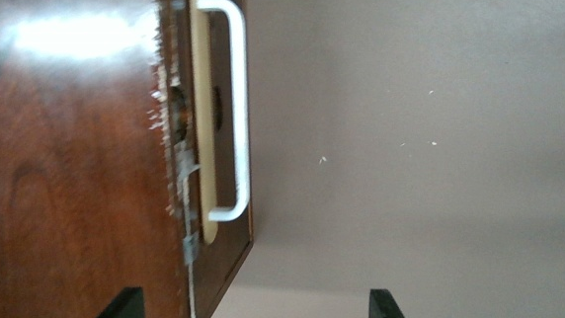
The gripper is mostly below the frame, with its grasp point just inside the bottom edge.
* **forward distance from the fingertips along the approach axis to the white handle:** 4.8 in.
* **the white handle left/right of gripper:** Left.
